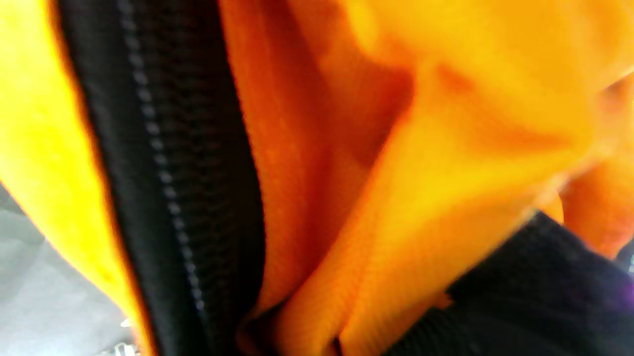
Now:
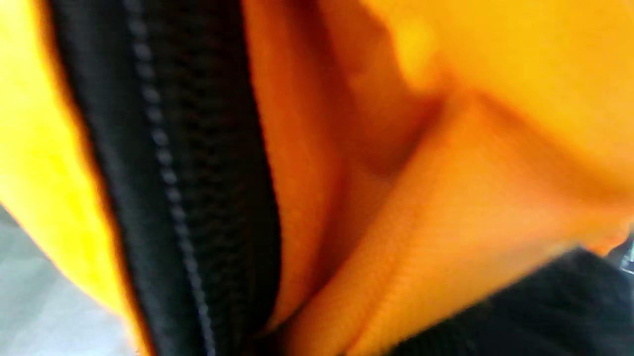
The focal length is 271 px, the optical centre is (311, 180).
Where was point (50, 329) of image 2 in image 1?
[26, 311]
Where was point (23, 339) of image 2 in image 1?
out of view
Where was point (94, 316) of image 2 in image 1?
[72, 300]
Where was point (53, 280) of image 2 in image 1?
[31, 263]
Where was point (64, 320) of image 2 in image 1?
[41, 302]
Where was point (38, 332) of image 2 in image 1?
[14, 313]
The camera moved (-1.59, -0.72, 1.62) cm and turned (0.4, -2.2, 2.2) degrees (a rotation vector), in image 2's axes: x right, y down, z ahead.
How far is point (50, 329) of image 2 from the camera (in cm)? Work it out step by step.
Same point in image 1: (26, 311)
Lens distortion: too large to triangulate
Depth ≈ 43.0 cm
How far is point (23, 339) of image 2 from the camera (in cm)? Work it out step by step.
Same point in image 1: out of view, so can't triangulate
Depth ≈ 41.0 cm
